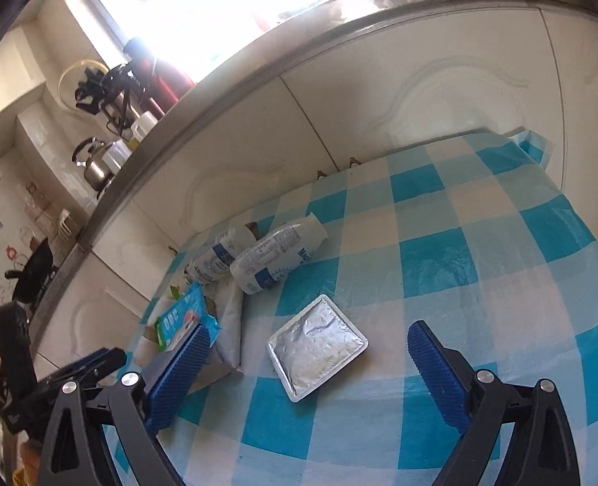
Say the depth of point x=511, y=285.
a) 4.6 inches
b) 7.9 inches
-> a
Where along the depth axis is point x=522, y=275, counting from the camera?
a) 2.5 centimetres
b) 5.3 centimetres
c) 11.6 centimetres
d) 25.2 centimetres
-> c
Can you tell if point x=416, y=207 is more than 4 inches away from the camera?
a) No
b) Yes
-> b
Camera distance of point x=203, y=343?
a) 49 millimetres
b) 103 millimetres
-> b
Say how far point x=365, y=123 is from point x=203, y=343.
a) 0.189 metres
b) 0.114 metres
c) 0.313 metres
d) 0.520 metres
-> c
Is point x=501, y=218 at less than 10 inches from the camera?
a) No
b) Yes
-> b
